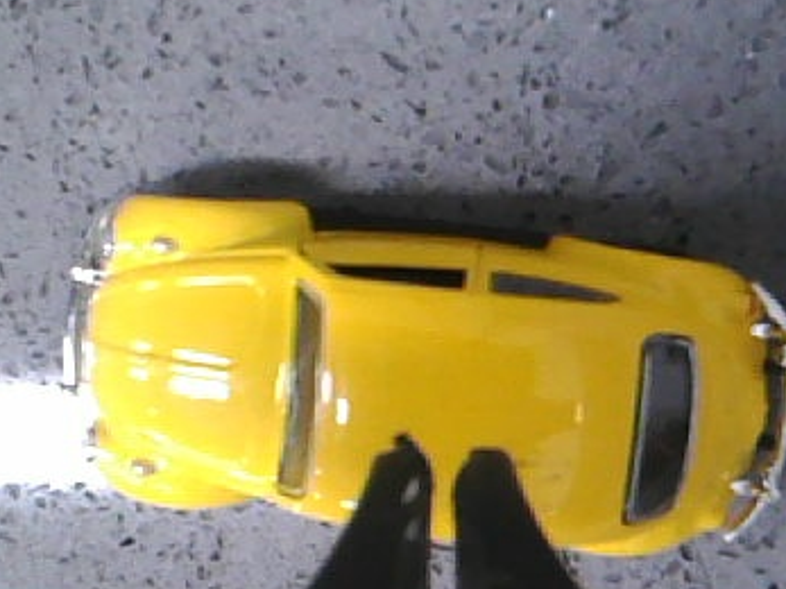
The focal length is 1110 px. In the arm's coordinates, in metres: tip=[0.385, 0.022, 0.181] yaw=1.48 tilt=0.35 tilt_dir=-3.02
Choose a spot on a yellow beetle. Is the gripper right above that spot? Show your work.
Yellow beetle: at (252, 350)
Where the gripper would land: (467, 407)
Offset right in the picture ≈ -0.029 m
Offset up in the picture ≈ 0.014 m
Picture right, in the arm's axes = (cos(yaw), sin(yaw)) = (cos(1.48), sin(1.48)) = (0.091, 0.996)
Picture up, in the arm's axes = (-sin(yaw), cos(yaw)) = (-0.996, 0.091)
Move = offset right × picture right + offset up × picture up = -0.029 × (0.091, 0.996) + 0.014 × (-0.996, 0.091) = (-0.017, -0.028) m
Goal = tip + move = (0.385, 0.022) + (-0.017, -0.028) = (0.368, -0.006) m
Length of the move = √((-0.017)² + (-0.028)²) = 0.033 m
Lined up (within 0.02 m)? 0.033 ≥ 0.02, so no
